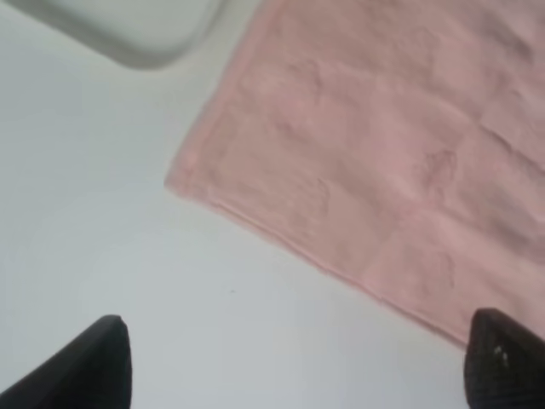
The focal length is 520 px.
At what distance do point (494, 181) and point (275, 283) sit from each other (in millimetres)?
133

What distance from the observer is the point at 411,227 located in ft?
0.938

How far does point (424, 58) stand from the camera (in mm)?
264

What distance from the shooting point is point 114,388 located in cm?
9.9

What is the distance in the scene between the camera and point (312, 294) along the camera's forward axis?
1.002ft

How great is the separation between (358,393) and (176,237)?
147 millimetres

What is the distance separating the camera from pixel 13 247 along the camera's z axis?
322 mm

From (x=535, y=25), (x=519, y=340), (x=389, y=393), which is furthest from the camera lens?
(x=389, y=393)

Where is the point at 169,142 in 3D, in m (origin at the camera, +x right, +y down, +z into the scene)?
(-0.058, -0.034, 0.292)

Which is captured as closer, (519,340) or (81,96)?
(519,340)

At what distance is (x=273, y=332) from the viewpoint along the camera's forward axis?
31.6cm

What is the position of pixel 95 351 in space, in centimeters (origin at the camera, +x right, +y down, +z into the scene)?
(-3.1, 2.6, 9.1)

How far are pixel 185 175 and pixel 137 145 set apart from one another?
32 mm

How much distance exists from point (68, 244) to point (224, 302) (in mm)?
101

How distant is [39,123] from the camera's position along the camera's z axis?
299mm

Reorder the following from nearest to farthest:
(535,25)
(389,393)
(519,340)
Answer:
(519,340), (535,25), (389,393)

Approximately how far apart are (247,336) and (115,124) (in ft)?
0.485

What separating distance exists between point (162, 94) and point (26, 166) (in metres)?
0.094

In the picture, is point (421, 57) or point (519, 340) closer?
point (519, 340)

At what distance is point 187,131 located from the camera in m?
0.289

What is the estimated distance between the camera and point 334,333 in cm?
31.1

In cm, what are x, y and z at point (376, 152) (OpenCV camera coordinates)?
(5.6, -2.7, 27.8)
